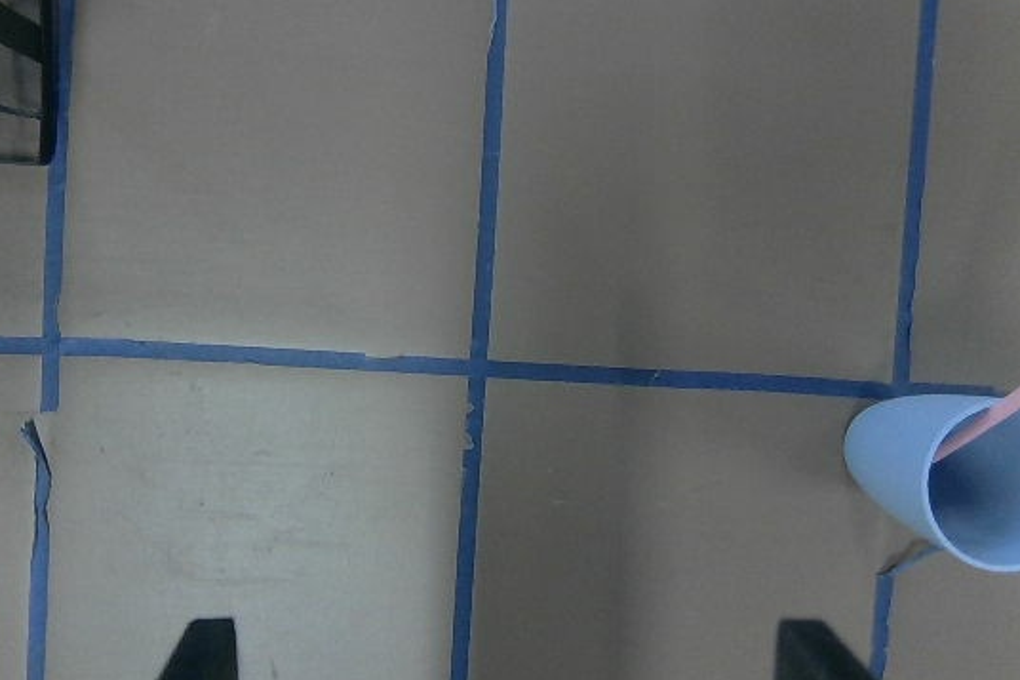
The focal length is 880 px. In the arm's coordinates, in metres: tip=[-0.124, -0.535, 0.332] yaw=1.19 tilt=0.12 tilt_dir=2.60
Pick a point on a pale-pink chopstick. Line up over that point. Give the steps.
Pale-pink chopstick: pixel (965, 439)
Spot straight below the gripper: (447, 426)
Error right in the picture ≈ 0.246 m
Error up in the picture ≈ -0.002 m
Picture right, in the arm's axes = (cos(yaw), sin(yaw)) = (cos(1.19), sin(1.19)) = (0.372, 0.928)
Picture up, in the arm's axes = (-sin(yaw), cos(yaw)) = (-0.928, 0.372)
Move = error right · picture right + error up · picture up = 0.246 · (0.372, 0.928) + (-0.002) · (-0.928, 0.372) = (0.093, 0.228) m
Target = tip + move = (-0.124, -0.535) + (0.093, 0.228) = (-0.031, -0.307) m
Length of the move = √(0.093² + 0.228²) = 0.246 m
Lined up before moving (within 0.02 m)? 0.246 ≥ 0.02, so no
